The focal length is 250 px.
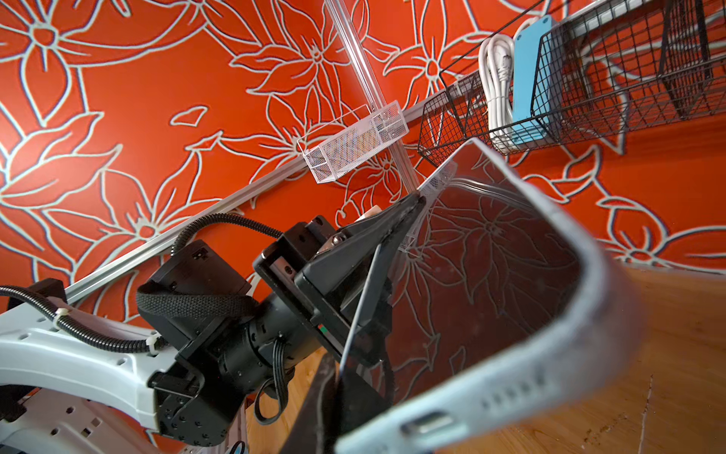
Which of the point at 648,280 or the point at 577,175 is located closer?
the point at 648,280

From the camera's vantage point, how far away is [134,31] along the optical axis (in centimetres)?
55.0

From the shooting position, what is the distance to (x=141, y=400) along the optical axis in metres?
0.194

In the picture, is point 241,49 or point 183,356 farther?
point 241,49

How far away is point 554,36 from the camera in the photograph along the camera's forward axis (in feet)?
1.139

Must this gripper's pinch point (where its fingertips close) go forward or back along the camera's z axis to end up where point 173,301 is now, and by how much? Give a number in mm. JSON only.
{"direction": "forward", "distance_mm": 83}

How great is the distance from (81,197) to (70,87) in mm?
206

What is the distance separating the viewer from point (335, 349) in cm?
15.9

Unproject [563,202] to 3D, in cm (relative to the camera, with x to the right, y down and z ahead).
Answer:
(42.5, -3.3, 51.8)

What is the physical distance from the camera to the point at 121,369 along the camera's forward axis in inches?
8.10

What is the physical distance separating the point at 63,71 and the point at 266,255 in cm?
69.3

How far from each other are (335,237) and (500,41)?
438mm

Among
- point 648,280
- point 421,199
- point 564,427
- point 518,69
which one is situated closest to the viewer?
point 421,199

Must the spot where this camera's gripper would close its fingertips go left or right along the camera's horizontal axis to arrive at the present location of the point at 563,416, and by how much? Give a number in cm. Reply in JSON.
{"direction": "right", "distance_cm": 26.4}

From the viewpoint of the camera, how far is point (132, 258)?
547 millimetres

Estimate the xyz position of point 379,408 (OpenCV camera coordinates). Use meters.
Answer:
(0.006, 0.046, 0.066)

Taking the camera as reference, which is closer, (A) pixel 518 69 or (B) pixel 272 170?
(A) pixel 518 69

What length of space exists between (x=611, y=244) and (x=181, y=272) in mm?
682

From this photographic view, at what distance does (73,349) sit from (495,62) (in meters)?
0.604

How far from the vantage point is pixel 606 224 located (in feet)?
1.555

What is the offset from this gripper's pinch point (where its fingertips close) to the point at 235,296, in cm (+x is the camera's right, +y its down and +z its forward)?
(-9.0, 0.5, 10.1)

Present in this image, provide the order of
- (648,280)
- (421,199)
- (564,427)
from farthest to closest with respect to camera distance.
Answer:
(648,280)
(564,427)
(421,199)

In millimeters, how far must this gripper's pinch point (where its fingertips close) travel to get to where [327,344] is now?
71

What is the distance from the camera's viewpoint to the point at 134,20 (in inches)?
21.65

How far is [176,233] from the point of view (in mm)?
579

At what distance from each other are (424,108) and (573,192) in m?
0.358

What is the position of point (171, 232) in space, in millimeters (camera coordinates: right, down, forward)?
(-413, 28, 574)
